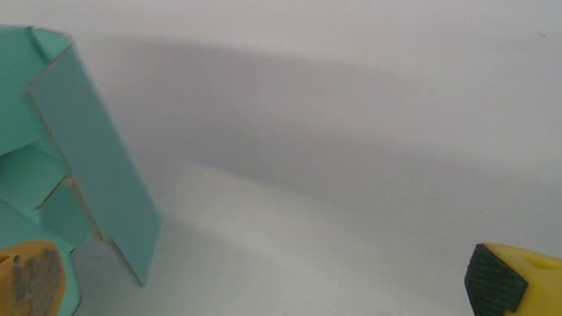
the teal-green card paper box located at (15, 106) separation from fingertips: 17.1 cm
